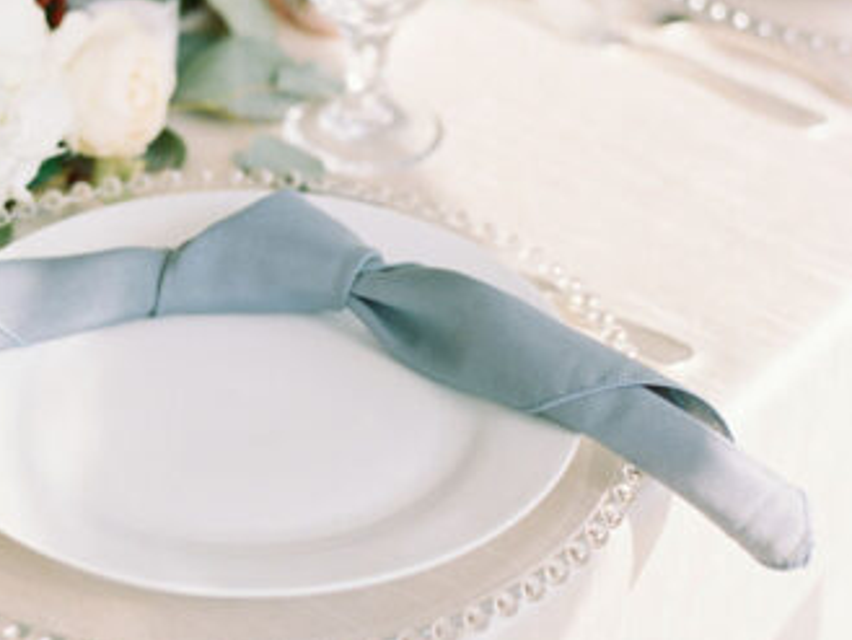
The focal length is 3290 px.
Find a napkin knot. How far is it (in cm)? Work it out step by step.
Position in the image: (268, 273)
Edge pixels: (159, 283), (376, 252)
Apparent size = √((376 − 159)² + (283 − 252)²) = 219 px
True size ≈ 9.0 cm
Distance = focal length × true size / apparent size = 3290 × 9.0 / 219 = 135.2 cm
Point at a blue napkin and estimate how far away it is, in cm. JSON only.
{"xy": [270, 278], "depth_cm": 134.7}
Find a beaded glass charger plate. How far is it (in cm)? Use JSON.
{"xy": [231, 625], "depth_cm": 121.3}
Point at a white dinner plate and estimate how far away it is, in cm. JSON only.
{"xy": [234, 431], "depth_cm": 129.4}
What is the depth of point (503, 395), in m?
1.280
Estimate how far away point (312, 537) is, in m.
1.237
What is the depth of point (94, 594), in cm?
122.7
